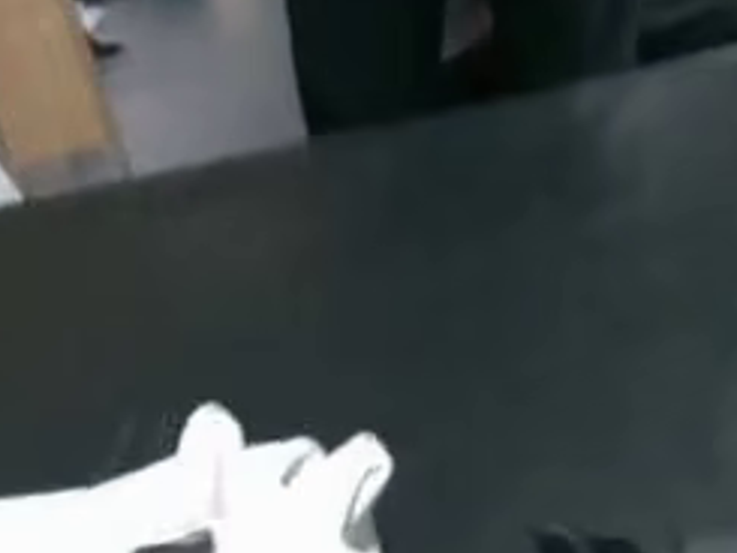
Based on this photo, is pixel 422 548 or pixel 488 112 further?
pixel 488 112

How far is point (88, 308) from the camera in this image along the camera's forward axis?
472mm

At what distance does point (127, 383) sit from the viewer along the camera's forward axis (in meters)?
0.409

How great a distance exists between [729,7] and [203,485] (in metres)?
1.223

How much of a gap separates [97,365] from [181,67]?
3.346 meters

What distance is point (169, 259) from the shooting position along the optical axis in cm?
49.0

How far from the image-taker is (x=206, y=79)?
3.416 meters

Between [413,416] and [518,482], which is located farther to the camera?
[413,416]

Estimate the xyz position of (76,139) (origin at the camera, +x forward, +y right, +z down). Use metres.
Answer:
(2.694, -0.800, -0.372)

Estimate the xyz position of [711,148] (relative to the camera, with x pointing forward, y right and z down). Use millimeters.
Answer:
(449, 152, -57)

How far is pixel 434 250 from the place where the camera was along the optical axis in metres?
0.437

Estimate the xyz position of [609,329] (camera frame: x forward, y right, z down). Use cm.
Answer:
(36.2, 8.7, 1.9)

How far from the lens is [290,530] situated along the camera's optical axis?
10.79 inches

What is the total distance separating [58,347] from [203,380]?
90 mm

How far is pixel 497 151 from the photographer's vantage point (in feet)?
1.639

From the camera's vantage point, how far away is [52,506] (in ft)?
1.095

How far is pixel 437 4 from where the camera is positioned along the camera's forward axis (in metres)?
1.082

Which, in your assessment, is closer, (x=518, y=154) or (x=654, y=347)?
(x=654, y=347)

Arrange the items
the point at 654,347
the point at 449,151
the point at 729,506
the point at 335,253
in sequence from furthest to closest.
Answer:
the point at 449,151 > the point at 335,253 > the point at 654,347 > the point at 729,506

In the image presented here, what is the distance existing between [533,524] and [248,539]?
0.085m

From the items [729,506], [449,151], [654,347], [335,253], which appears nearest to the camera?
[729,506]

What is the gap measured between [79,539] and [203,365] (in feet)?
0.390

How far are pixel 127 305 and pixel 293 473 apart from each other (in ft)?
0.662
